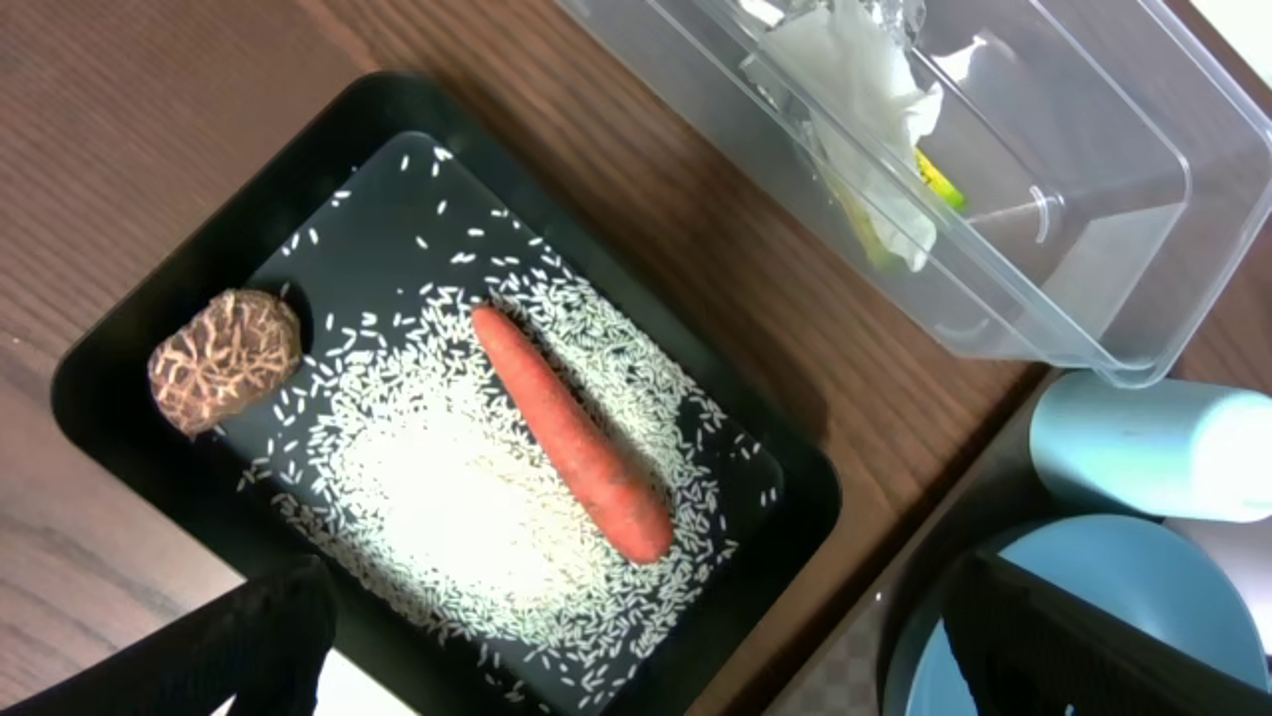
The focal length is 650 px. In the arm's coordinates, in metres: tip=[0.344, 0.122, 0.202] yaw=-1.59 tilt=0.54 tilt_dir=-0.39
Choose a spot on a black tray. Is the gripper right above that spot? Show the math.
Black tray: at (179, 470)
Where the gripper would land: (544, 452)
Gap right in the image ≈ -0.149 m
Gap up in the image ≈ -0.007 m
Image right, in the arm's axes = (cos(yaw), sin(yaw)) = (cos(-1.59), sin(-1.59)) = (-0.019, -1.000)
Image up, in the arm's axes = (-sin(yaw), cos(yaw)) = (1.000, -0.019)
Move = gap right × image right + gap up × image up = -0.149 × (-0.019, -1.000) + (-0.007) × (1.000, -0.019) = (-0.004, 0.149) m
New position = tip + move = (0.344, 0.122) + (-0.004, 0.149) = (0.340, 0.271) m
Length of the move = √((-0.004)² + 0.149²) = 0.149 m
Lined up (within 0.02 m)? 0.149 ≥ 0.02, so no
